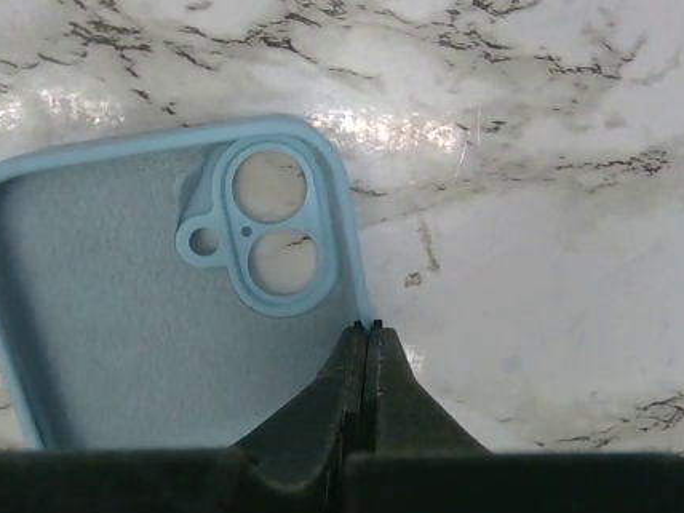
- Distance, the surface at (547, 184) to the empty light blue phone case near (123, 306)?
- 105 millimetres.
- Is the separation between the empty light blue phone case near (123, 306) and the camera under 100 millimetres? True or false?
- False.
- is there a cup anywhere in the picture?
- no, there's no cup
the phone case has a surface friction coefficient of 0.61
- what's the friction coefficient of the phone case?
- the phone case's friction coefficient is 0.61.
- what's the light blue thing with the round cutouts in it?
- a phone case
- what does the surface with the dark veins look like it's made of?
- marble
- How far away from the viewer does the surface at (547, 184) sit?
- 154 millimetres.
